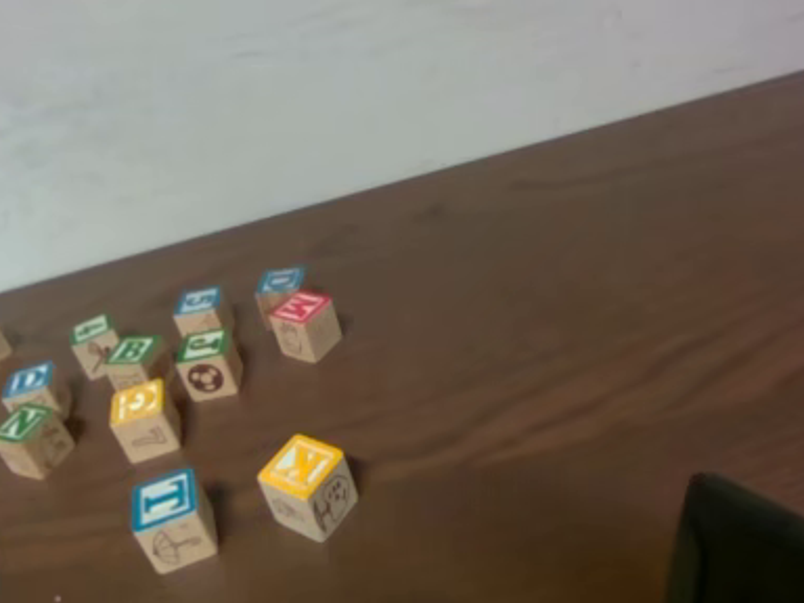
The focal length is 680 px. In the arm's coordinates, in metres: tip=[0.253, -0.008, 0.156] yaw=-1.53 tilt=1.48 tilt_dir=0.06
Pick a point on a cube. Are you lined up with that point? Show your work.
Cube: pixel (308, 486)
Spot straight below the gripper: below the picture
Gap right in the picture ≈ -0.036 m
Gap up in the picture ≈ 0.149 m
Picture right, in the arm's axes = (cos(yaw), sin(yaw)) = (cos(-1.53), sin(-1.53)) = (0.041, -0.999)
Picture up, in the arm's axes = (-sin(yaw), cos(yaw)) = (0.999, 0.041)
Move = gap right × picture right + gap up × picture up = -0.036 × (0.041, -0.999) + 0.149 × (0.999, 0.041) = (0.147, 0.042) m
Target = tip + move = (0.253, -0.008) + (0.147, 0.042) = (0.400, 0.034) m
Length of the move = √(0.147² + 0.042²) = 0.153 m
Lined up (within 0.02 m)? 0.153 ≥ 0.02, so no
